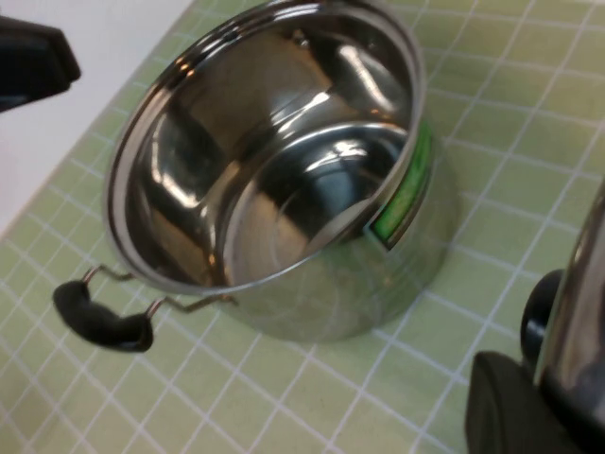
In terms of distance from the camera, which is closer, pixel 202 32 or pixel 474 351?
pixel 474 351

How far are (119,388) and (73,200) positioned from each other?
0.779 feet

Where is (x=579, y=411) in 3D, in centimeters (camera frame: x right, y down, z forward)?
(4.9, 3.0, 10.1)

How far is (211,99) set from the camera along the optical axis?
45.5 cm

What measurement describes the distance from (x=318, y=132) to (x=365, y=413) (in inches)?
9.04

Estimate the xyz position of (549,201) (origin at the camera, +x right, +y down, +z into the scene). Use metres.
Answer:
(0.166, -0.025, 0.385)

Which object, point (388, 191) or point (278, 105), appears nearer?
point (388, 191)

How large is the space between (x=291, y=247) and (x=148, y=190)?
118mm

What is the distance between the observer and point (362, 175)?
1.502 feet

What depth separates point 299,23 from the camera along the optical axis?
41.2cm

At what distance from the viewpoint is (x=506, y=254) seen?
1.252 ft

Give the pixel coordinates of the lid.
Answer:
[588,313]

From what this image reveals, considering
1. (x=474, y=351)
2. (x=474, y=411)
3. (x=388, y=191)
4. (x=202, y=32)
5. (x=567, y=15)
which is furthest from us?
(x=202, y=32)

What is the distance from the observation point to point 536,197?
1.283ft

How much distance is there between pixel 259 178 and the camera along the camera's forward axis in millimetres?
494

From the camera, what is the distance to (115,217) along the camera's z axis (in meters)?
0.391

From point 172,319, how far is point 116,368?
64 millimetres

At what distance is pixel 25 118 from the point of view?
2.194ft
